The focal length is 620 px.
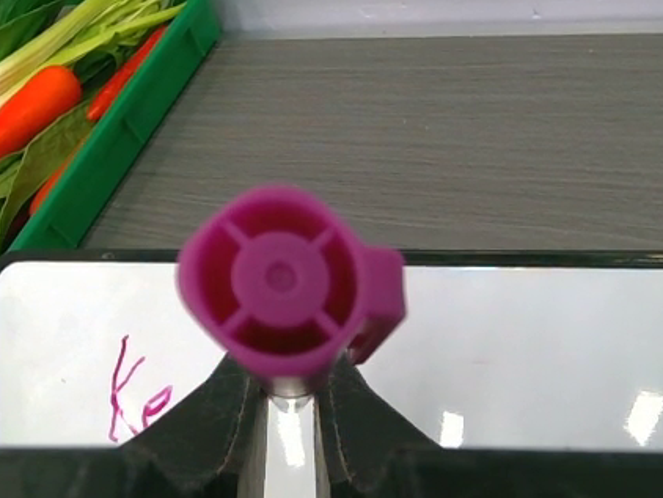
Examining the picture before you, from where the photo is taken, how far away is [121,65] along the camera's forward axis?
0.593m

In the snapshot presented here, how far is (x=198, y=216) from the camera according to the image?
52.5cm

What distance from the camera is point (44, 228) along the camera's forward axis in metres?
0.495

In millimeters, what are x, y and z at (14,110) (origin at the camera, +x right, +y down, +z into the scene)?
(-277, -121, 529)

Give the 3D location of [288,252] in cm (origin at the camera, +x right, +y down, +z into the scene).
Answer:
(-0.4, 0.0, 6.1)

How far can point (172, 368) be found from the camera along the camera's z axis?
10.11 inches

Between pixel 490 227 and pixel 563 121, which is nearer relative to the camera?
pixel 490 227

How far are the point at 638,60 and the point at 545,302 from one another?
0.367 metres

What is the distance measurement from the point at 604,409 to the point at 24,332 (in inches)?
9.82

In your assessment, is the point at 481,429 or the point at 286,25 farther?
the point at 286,25

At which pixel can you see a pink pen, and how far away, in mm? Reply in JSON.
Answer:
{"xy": [275, 281], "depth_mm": 60}

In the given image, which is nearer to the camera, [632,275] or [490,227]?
[632,275]

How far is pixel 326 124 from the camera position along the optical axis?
1.778 feet

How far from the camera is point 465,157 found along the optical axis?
481mm

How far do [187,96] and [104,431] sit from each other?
425mm

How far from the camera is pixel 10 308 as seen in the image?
0.288 m

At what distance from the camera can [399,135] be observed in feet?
1.678

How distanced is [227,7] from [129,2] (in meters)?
0.110
